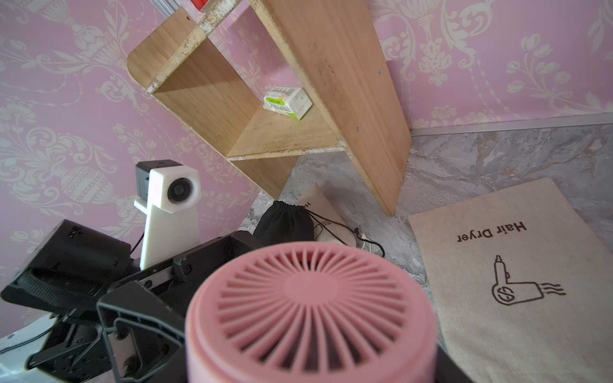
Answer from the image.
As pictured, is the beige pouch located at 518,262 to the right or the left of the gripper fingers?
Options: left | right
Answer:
right
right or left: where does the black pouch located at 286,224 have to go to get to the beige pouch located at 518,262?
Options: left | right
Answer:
right
